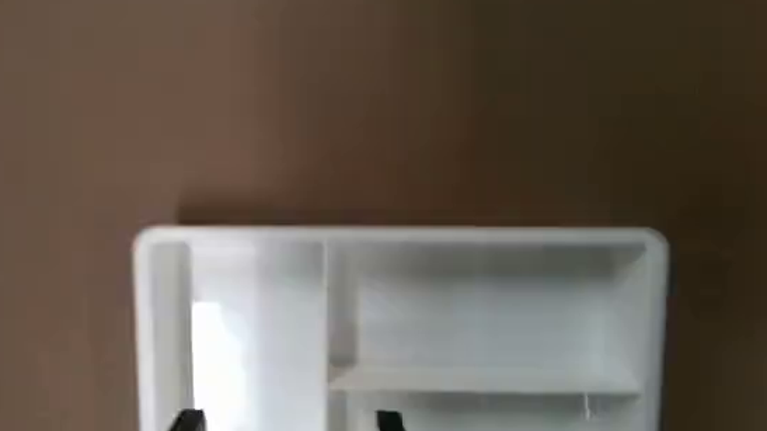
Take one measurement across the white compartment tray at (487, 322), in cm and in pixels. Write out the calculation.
Real span: about 23.8 cm
Opposite edges: (139, 383), (661, 387)
Apparent span = sqrt((661 - 139)^2 + (387 - 383)^2) = 522 px
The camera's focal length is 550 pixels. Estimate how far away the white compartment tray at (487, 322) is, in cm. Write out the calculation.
Depth = focal length * real span / apparent span = 550 * 23.8 / 522 = 25.1 cm
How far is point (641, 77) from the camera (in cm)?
25.4
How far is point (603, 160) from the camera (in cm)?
25.8
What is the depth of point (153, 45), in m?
0.269
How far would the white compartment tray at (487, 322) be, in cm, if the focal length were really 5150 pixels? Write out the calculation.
Depth = focal length * real span / apparent span = 5150 * 23.8 / 522 = 234.8 cm
